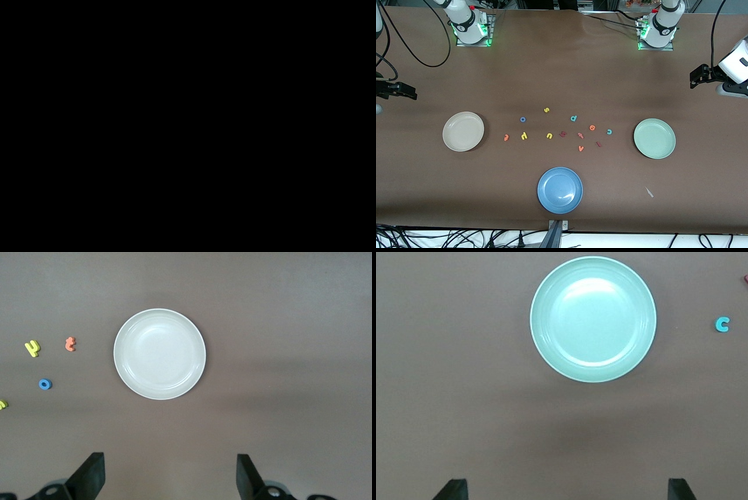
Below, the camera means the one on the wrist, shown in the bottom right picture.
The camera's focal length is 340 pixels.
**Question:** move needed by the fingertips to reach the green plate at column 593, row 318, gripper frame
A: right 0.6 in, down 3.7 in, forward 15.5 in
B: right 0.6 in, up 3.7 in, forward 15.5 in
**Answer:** B

